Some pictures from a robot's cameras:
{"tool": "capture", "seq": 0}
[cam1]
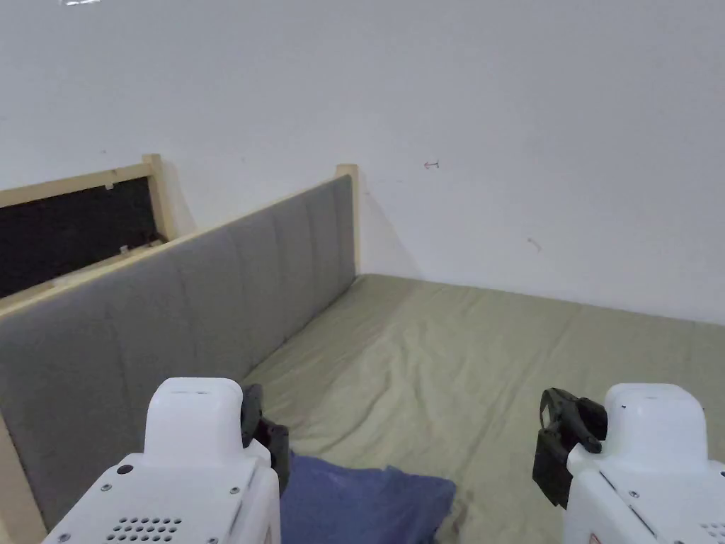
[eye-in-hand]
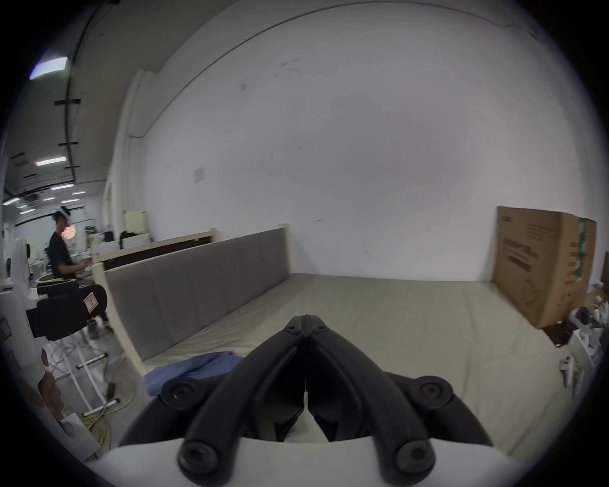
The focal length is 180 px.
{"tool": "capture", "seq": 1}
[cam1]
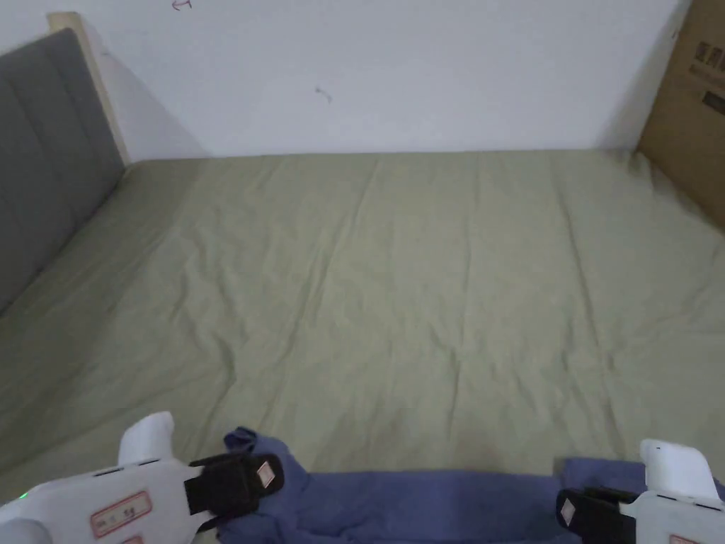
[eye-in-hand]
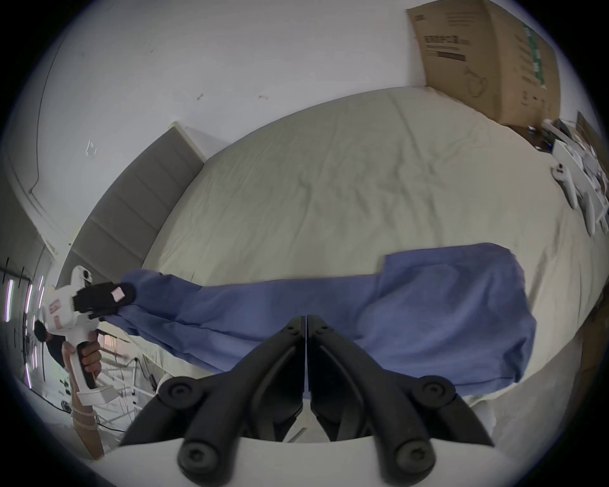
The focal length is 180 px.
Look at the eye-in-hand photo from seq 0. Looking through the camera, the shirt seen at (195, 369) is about 0.4m away.
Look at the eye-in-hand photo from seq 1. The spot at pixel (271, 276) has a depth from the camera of 0.3m.
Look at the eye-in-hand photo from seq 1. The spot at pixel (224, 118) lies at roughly 0.9m from the camera.
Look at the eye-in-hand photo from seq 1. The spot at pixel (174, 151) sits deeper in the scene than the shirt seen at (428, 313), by 0.7m.
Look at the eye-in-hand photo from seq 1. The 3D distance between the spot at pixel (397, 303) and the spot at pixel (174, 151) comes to 1.2m.
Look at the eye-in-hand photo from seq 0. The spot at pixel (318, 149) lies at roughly 1.1m from the camera.
